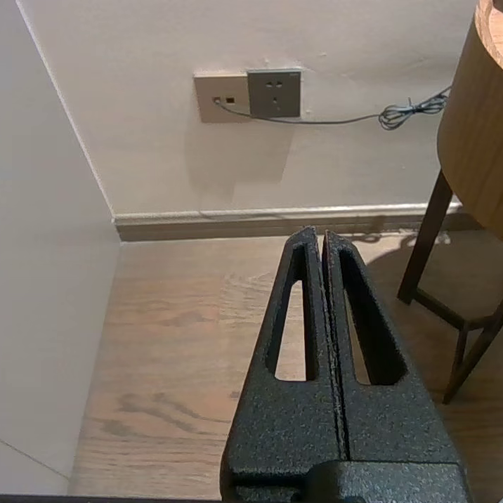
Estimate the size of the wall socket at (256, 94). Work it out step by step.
Physical span ≈ 17.4 cm
Endpoints: (197, 99), (300, 92)
Span in the image = √((300 - 197)² + (99 - 92)²) = 103 px
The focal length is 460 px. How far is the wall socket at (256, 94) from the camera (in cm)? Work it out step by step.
Depth = focal length × physical span / span in the image = 460 × 17.4 / 103 = 77.7 cm
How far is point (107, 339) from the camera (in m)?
0.888
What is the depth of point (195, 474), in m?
0.736
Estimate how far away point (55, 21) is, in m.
0.648
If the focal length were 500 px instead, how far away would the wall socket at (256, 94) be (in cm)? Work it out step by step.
Depth = focal length × physical span / span in the image = 500 × 17.4 / 103 = 84.5 cm
